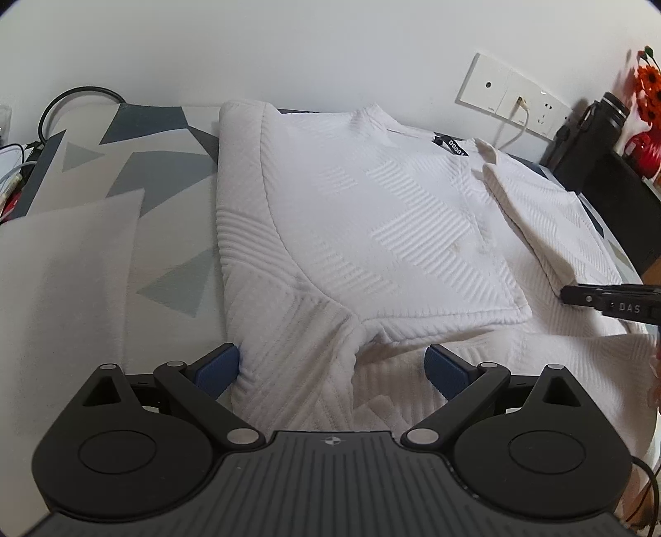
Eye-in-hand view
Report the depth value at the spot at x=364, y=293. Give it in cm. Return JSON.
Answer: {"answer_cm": 17.7}
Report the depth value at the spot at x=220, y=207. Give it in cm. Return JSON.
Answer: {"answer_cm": 19.6}
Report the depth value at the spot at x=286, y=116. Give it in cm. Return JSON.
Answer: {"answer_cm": 30.8}
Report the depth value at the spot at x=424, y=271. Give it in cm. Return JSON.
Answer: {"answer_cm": 20.9}
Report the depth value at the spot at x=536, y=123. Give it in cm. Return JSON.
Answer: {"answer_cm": 43.5}
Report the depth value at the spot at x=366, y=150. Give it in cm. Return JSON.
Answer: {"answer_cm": 29.5}
